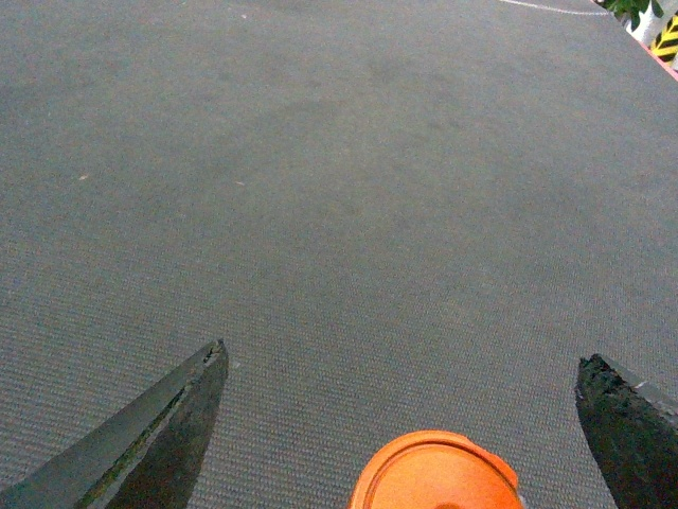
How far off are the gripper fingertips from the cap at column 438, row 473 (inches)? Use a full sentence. Distance from the claw tips to the cap at column 438, row 473 is estimated at 1.1 inches.
